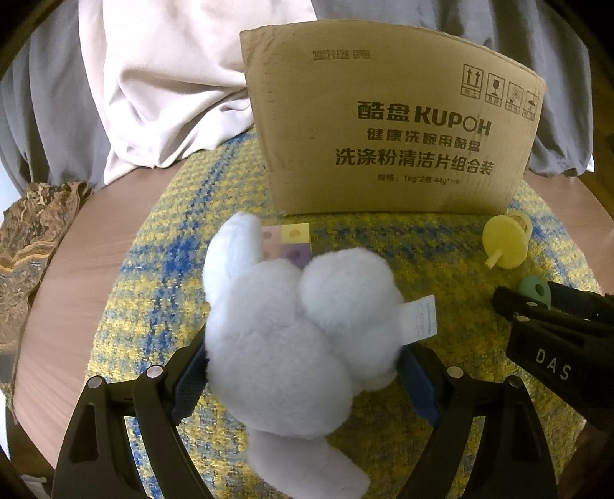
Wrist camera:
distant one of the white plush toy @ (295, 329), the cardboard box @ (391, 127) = the cardboard box
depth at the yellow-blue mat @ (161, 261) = 18.5 centimeters
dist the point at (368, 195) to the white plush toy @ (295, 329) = 13.5 centimeters
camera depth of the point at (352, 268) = 7.8 centimeters
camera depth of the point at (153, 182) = 31.3 centimeters
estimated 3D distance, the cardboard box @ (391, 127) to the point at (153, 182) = 35.5 centimeters
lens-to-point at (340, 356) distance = 8.0 centimeters
